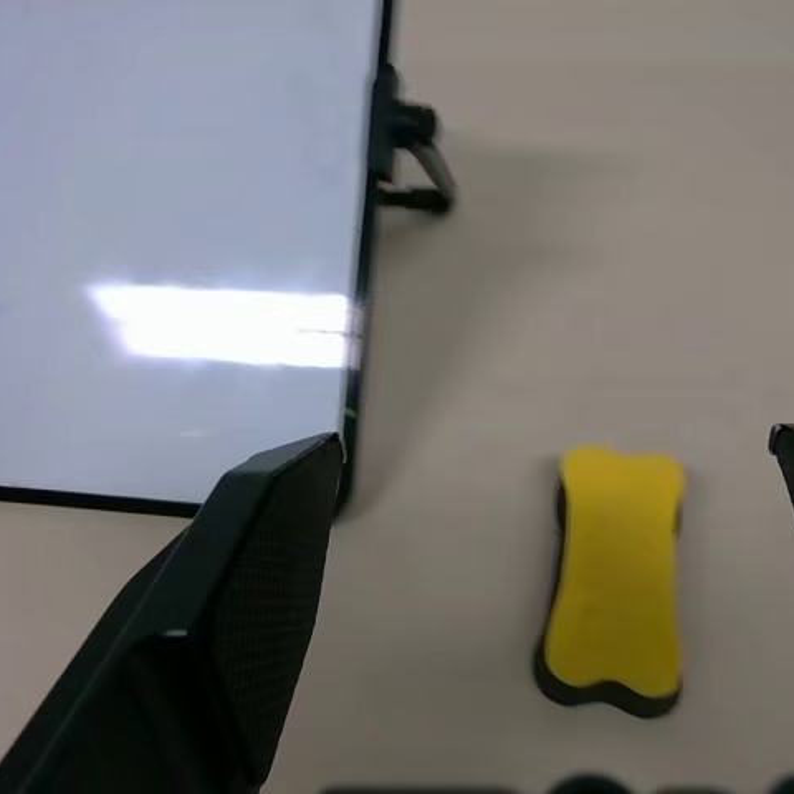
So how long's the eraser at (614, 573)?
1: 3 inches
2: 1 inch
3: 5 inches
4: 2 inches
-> 1: 3 inches
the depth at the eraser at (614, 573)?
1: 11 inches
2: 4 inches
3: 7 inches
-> 3: 7 inches
